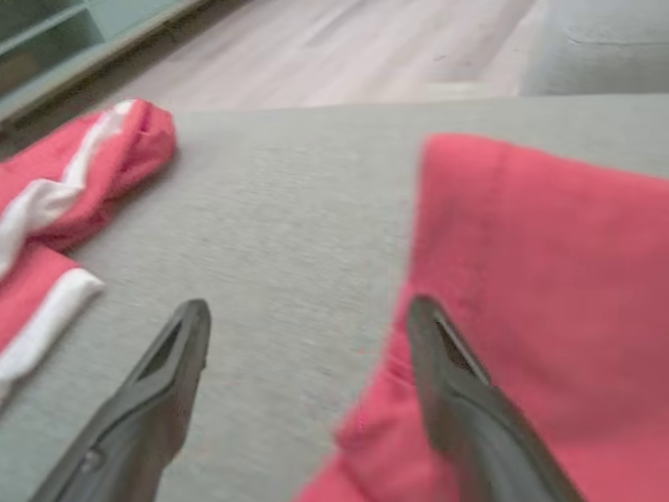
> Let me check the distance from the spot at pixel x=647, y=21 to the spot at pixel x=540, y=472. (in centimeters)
Best guess: 44.7 centimeters.
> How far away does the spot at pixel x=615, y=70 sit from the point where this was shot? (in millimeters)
405 millimeters from the camera.
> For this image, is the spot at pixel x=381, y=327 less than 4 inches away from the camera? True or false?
false
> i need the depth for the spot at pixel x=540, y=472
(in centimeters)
Close to 6.5 centimeters.
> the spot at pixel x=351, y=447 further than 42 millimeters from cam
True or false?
true
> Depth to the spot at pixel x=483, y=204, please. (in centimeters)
That's 10.3 centimeters.
